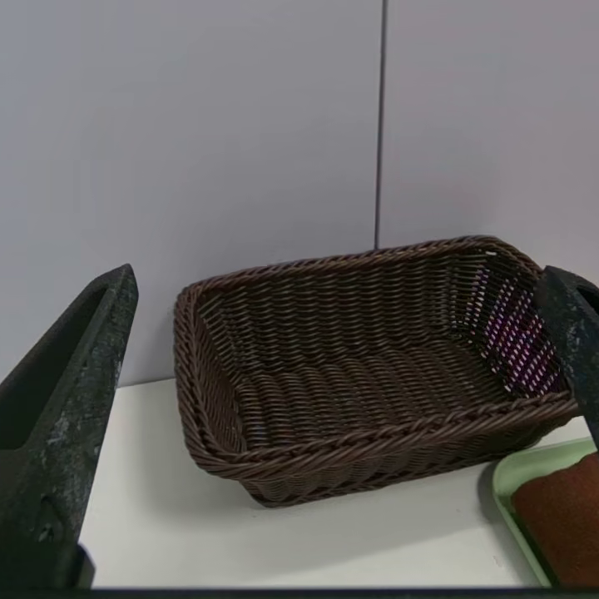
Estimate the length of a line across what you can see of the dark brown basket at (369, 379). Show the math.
True size ~ 18.8 cm
Opposite edges: (348, 256), (392, 483)
Size in the image = sqrt((392 - 348)**2 + (483 - 256)**2) = 231 px
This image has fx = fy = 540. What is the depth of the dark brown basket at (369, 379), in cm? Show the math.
Depth = focal length * true size / size in the image = 540 * 18.8 / 231 = 43.9 cm
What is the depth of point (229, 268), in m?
0.46
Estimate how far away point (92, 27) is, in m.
0.34
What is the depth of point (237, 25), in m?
0.35
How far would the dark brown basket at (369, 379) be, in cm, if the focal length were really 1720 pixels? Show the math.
Depth = focal length * true size / size in the image = 1720 * 18.8 / 231 = 140.0 cm
